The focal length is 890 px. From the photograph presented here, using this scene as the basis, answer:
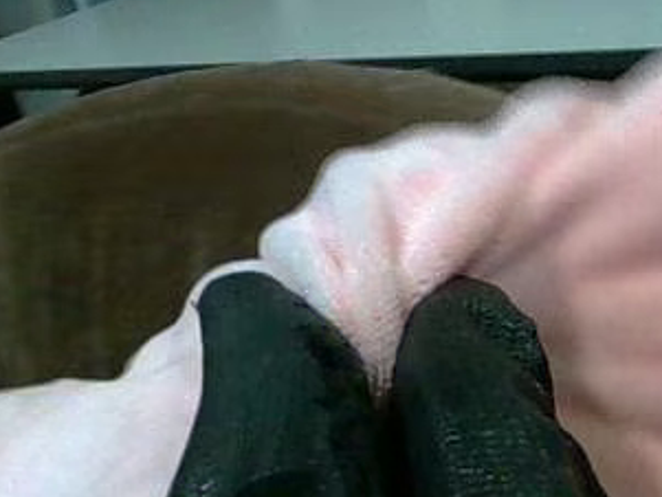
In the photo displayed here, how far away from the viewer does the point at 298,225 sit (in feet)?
0.359

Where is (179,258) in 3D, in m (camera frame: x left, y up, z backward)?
(0.115, -0.007, -0.670)

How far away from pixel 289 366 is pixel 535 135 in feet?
0.168

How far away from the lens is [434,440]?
0.224 feet

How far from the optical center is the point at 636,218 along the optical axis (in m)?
0.103

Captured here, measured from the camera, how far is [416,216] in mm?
100

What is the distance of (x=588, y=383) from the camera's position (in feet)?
0.354

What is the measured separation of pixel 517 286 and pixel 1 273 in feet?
2.270

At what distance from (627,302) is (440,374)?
0.041 metres

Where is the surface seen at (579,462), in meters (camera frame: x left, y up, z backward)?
(-0.019, -0.016, -0.070)

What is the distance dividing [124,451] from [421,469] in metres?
0.077

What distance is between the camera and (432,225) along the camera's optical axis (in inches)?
3.87

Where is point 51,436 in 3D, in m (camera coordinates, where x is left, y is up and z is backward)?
(0.048, -0.032, -0.151)

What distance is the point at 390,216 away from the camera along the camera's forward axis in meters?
0.100

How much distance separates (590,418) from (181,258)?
579 mm

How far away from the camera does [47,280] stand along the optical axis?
0.720 metres

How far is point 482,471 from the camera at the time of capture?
2.52 inches

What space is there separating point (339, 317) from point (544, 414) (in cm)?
2.5
